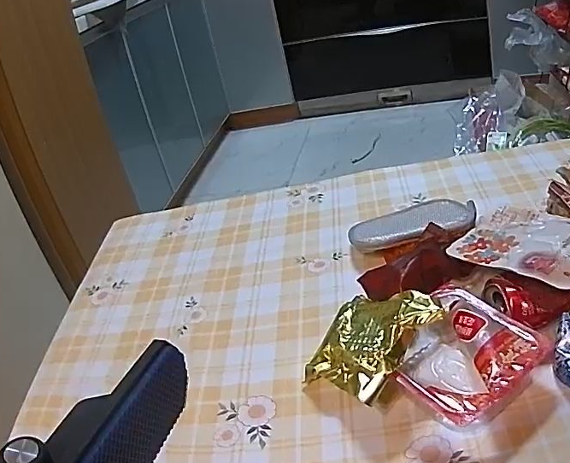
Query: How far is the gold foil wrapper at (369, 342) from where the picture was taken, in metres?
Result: 0.454m
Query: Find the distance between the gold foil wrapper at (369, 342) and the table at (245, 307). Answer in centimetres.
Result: 21.0cm
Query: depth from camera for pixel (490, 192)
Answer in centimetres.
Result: 69.4cm
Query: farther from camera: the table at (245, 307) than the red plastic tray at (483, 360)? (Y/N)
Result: Y
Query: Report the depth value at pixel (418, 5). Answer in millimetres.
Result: 1999mm
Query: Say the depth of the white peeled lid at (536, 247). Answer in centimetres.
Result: 49.3cm
